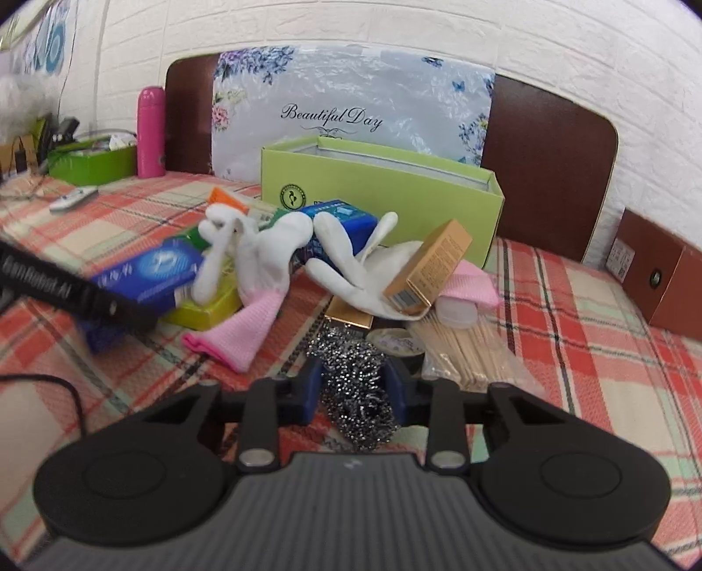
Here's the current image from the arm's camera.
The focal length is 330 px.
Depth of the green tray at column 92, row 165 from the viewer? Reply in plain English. Looking through the camera, the green tray at column 92, row 165 is about 44.9cm away.
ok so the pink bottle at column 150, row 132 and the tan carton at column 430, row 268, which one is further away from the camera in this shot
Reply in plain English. Of the pink bottle at column 150, row 132 and the tan carton at column 430, row 268, the one farther from the camera is the pink bottle.
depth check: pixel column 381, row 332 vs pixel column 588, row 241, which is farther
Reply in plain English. Comparing pixel column 588, row 241 and pixel column 381, row 332, the more distant object is pixel column 588, row 241.
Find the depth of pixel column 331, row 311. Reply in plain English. Looking through the camera, pixel column 331, row 311 is about 21.9cm away.
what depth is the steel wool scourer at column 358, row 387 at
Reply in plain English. The z-distance from the camera to the steel wool scourer at column 358, row 387 is 12.8cm.
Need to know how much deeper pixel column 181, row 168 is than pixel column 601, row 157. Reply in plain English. Subtracting the depth of pixel column 601, row 157 from that of pixel column 181, row 168 gives 24.9cm.
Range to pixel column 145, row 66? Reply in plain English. Relative to the camera, pixel column 145, row 66 sits at a depth of 53.0cm.
